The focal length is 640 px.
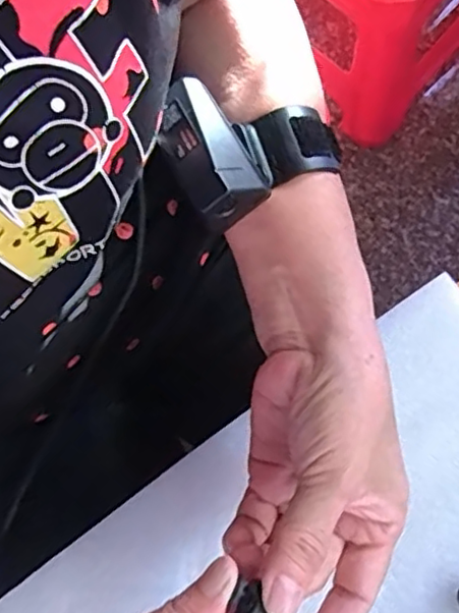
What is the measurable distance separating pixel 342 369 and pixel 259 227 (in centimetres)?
8.3

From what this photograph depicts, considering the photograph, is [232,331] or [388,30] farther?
[388,30]

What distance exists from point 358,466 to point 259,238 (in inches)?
4.62

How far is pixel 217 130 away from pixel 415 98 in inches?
31.82

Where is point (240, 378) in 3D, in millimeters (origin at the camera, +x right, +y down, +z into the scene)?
(9, 48, 447)

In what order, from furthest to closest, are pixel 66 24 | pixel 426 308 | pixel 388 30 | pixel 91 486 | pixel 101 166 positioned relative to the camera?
pixel 388 30, pixel 91 486, pixel 426 308, pixel 101 166, pixel 66 24

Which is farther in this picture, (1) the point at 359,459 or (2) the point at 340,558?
(2) the point at 340,558

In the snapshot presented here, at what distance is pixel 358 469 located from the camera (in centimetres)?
27.3

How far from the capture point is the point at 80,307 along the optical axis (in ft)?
1.220

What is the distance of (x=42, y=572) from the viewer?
37.6 cm

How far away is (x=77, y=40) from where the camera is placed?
21.5 centimetres

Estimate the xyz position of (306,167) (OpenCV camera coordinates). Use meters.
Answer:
(0.039, -0.069, 0.311)

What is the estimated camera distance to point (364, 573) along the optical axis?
295 millimetres

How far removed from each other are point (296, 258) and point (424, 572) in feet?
0.628

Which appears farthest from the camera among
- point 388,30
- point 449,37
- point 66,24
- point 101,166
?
point 449,37

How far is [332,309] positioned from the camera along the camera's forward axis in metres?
0.292

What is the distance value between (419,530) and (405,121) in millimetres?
779

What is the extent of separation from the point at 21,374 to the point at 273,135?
0.634ft

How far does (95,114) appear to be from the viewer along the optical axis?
23.5 cm

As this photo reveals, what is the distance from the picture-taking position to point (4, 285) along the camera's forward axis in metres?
0.268

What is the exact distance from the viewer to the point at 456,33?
1021 mm

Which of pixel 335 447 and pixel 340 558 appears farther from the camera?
pixel 340 558

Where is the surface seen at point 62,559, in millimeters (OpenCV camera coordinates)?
(-90, 138, 377)
